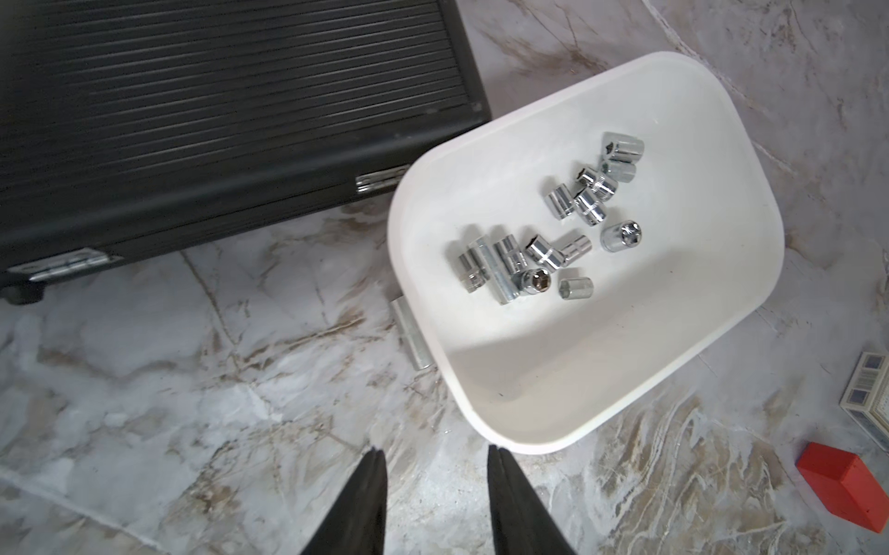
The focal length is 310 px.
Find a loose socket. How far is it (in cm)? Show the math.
Position in the image: (409, 333)
Edge pixels: (394, 300), (426, 369)
Size in pixels = √((426 - 394)² + (369 - 300)²) = 76 px
True size ≈ 4.7 cm
Depth = focal length · true size / size in pixels = 310 · 4.7 / 76 = 19.2 cm
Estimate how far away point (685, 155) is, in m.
0.23
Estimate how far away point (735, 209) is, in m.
0.22
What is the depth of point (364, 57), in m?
0.16
